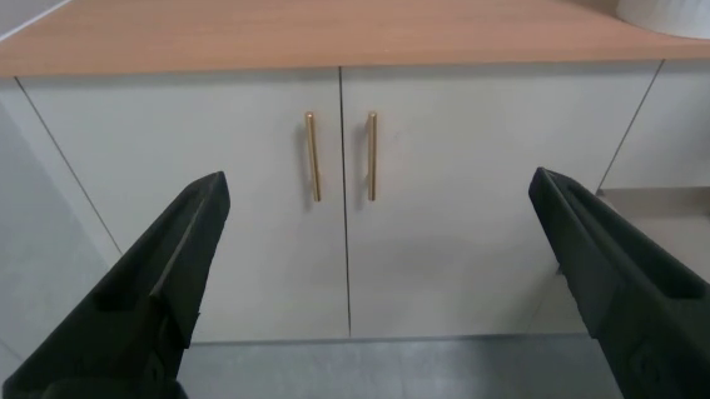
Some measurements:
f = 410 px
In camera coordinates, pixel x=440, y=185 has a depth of 63.3 cm.
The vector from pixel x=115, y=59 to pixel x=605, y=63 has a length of 59.5 cm.
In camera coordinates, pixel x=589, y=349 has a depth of 102.4 cm.
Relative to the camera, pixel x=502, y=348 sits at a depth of 103.4 cm.
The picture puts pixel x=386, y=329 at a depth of 92.8 cm.
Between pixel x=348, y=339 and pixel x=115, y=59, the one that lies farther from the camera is pixel x=348, y=339.
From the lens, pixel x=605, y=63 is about 50.1 cm away.
